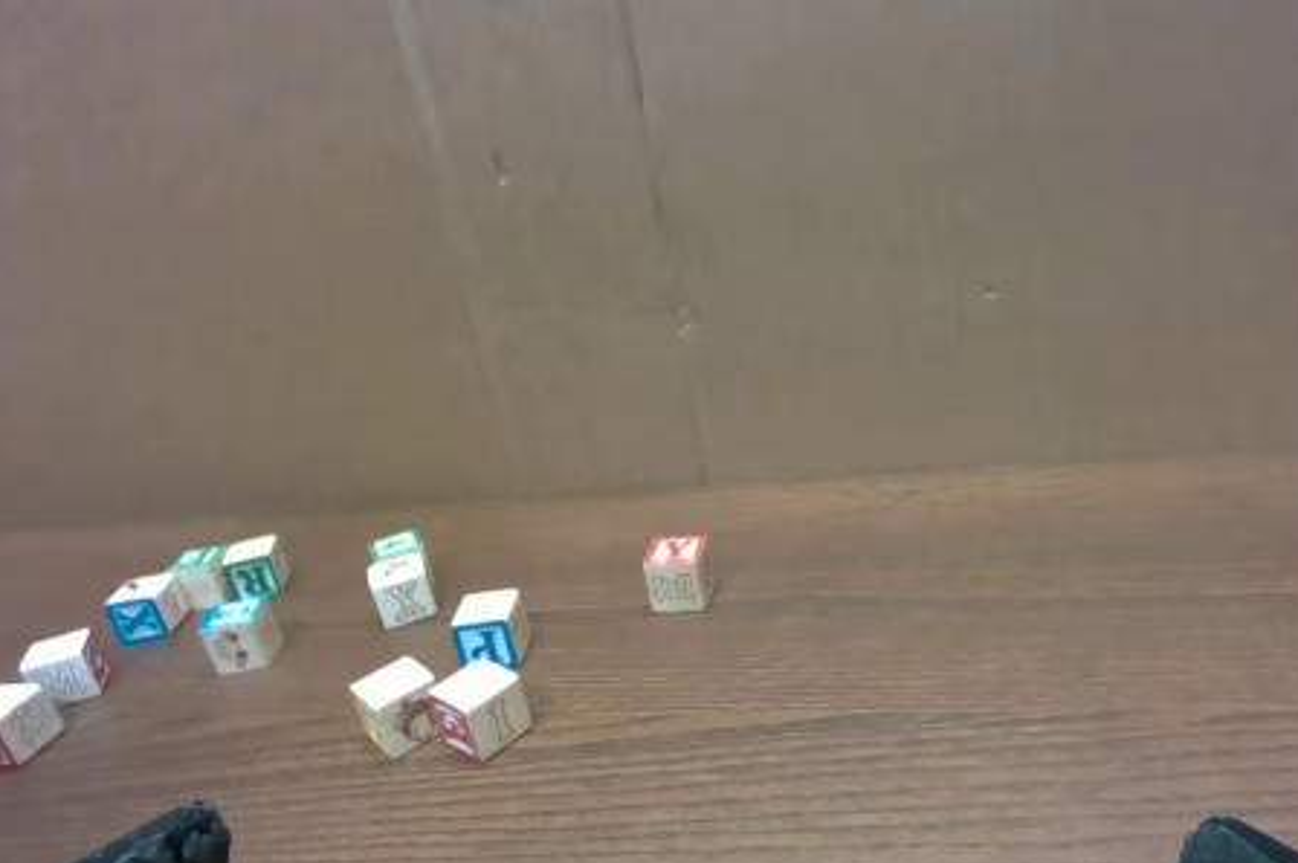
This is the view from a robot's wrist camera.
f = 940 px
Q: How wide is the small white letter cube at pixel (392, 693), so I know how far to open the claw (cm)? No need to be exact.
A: around 3 cm
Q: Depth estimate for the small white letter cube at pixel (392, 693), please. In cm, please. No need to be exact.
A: around 43 cm
